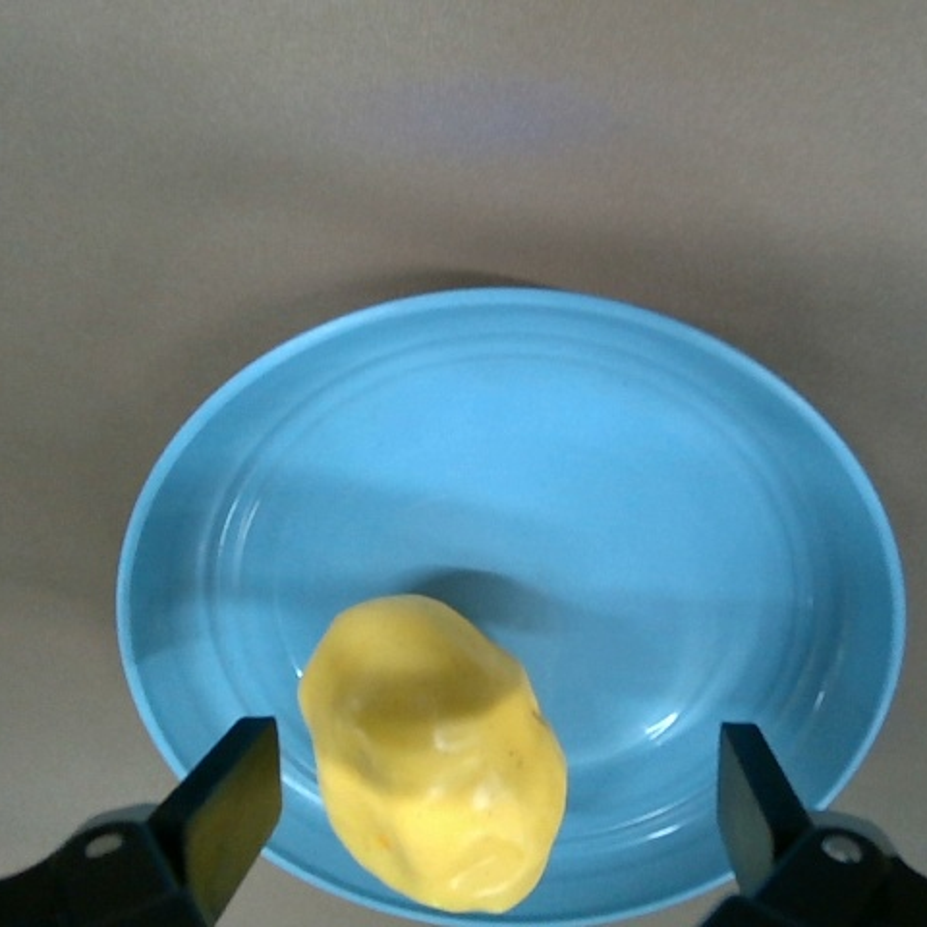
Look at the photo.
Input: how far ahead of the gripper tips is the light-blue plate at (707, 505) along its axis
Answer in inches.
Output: 1.3 inches
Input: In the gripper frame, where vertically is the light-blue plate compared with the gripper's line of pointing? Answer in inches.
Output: up: 1.8 inches
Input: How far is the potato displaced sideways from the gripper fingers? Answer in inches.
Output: left: 0.6 inches
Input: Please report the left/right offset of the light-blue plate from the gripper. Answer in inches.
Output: right: 2.0 inches
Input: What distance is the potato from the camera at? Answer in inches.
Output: 6.5 inches
